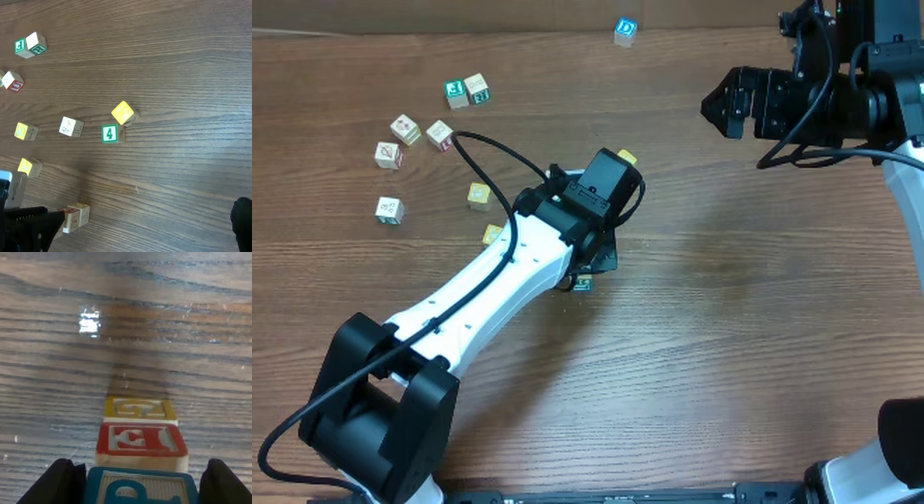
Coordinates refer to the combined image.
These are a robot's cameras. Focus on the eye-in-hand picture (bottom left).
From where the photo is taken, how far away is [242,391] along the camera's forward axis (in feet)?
0.568

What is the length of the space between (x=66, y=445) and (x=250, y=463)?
9.0 cm

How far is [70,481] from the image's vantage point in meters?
0.084

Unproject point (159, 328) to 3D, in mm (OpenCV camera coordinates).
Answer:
(15, -23, 166)

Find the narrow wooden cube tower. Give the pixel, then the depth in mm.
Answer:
[142,444], 125 mm

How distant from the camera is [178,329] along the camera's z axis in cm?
16.6

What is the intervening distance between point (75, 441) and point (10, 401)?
0.036 metres

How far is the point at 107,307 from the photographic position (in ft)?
0.538

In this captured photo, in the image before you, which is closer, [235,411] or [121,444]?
[121,444]

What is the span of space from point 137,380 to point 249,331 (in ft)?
0.186

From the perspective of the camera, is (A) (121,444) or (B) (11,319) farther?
(B) (11,319)

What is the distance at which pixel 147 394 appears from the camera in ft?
0.569

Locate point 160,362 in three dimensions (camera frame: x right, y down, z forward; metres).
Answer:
(0.016, -0.007, 0.170)

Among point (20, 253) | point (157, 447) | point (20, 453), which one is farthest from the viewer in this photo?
point (20, 453)

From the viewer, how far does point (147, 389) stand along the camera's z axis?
0.173 m

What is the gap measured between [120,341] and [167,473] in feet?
0.282

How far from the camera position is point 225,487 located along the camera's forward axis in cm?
7.6

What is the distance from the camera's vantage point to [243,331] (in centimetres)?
16.7
